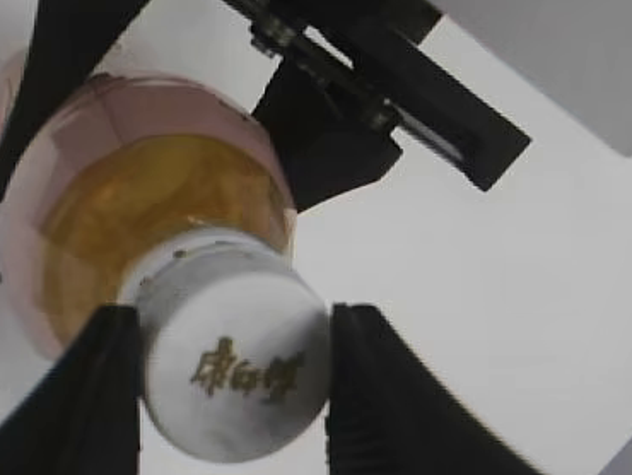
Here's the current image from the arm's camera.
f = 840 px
the cap located at [234, 371] observed depth = 11 centimetres
camera-to-spot at pixel [72, 79] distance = 17 centimetres
dist the cap located at [234, 371] to the spot at pixel [72, 79] = 9 centimetres
the spot at pixel [492, 465] / the spot at pixel [532, 176] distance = 44 centimetres
